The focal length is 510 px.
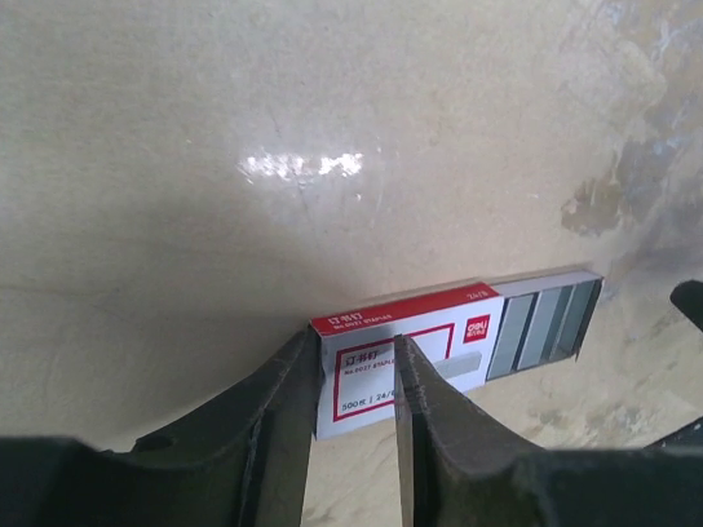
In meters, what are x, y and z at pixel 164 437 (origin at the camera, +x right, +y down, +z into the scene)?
(-0.027, 0.025, 0.075)

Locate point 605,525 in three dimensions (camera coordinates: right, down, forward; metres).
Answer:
(0.015, 0.016, 0.030)

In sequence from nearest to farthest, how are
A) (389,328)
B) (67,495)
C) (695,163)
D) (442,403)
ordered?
(67,495), (442,403), (389,328), (695,163)

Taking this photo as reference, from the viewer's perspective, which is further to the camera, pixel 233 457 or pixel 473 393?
pixel 473 393

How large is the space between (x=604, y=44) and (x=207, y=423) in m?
0.161

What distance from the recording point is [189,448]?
0.069 metres

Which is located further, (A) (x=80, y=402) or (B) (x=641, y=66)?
(B) (x=641, y=66)

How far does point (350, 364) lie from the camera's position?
0.494ft

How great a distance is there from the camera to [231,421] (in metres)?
0.083

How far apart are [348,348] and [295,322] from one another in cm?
1.7

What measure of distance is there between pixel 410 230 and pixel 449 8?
0.202 feet

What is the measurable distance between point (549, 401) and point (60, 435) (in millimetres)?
202

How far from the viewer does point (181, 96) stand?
0.355 feet

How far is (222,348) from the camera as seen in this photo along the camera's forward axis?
5.52 inches

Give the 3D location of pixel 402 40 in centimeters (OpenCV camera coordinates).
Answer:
(1.3, -5.6, 12.5)

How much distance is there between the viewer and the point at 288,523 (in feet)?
0.334

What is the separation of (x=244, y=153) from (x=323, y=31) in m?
0.033

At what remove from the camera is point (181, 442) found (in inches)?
2.84

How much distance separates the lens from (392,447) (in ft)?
0.641

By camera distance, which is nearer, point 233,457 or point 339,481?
point 233,457

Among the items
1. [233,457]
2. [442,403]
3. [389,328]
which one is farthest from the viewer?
[389,328]

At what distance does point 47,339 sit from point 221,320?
0.129 feet

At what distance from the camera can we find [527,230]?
0.178 m
